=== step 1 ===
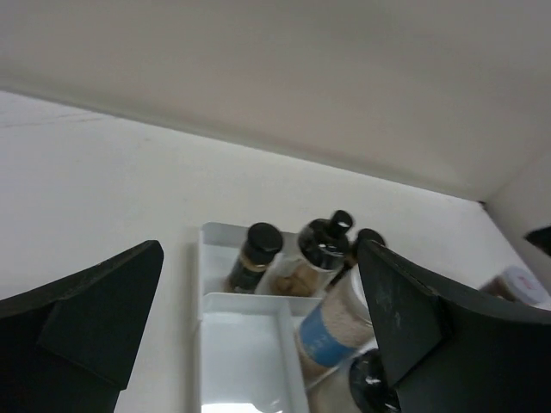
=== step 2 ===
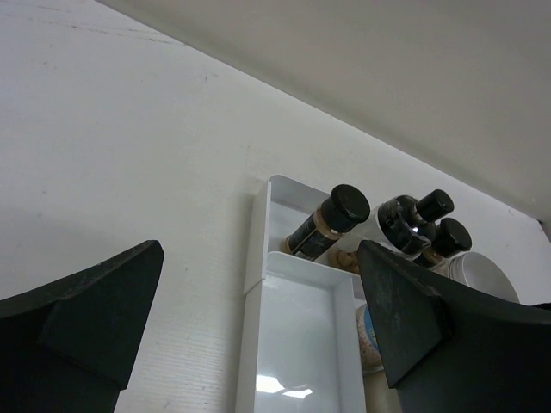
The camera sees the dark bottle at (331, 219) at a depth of 30.3 centimeters.
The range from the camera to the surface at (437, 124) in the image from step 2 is 62.6 centimeters.
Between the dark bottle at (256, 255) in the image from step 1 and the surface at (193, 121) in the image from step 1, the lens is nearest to the dark bottle at (256, 255) in the image from step 1.
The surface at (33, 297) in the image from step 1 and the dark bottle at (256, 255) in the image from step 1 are 26.5 centimeters apart.
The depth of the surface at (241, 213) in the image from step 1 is 51.6 centimeters.
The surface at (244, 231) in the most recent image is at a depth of 36.7 centimeters.
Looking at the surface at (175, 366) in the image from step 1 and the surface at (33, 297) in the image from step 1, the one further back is the surface at (175, 366) in the image from step 1.
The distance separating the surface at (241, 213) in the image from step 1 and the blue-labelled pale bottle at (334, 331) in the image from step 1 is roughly 25.9 centimeters.
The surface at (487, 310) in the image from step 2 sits 6.8 centimeters from the camera.
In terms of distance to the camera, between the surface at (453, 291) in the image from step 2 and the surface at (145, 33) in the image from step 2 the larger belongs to the surface at (145, 33) in the image from step 2.
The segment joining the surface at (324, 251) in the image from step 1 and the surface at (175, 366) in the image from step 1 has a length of 19.1 centimeters.
